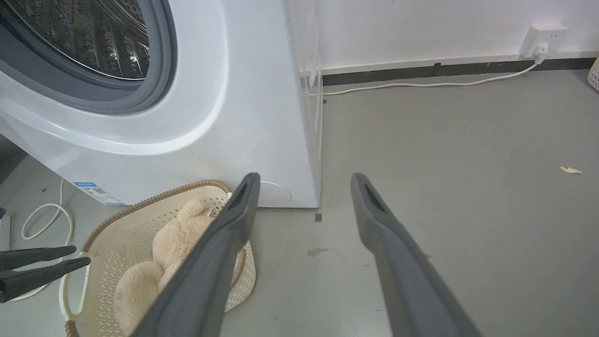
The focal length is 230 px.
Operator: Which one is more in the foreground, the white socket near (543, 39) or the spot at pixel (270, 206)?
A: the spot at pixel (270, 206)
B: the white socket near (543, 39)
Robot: A
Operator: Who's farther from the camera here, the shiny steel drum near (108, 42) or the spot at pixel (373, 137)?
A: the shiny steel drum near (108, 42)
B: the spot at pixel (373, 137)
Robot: B
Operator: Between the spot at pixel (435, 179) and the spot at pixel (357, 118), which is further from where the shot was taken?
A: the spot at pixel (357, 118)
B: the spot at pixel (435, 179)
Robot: A
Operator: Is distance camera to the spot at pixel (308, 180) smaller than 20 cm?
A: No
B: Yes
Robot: A
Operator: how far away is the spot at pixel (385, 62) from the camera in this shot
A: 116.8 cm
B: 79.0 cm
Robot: B
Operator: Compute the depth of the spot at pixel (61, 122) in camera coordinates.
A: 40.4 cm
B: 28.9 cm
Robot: A
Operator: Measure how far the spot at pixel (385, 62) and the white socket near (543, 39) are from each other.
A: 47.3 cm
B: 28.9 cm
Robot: A
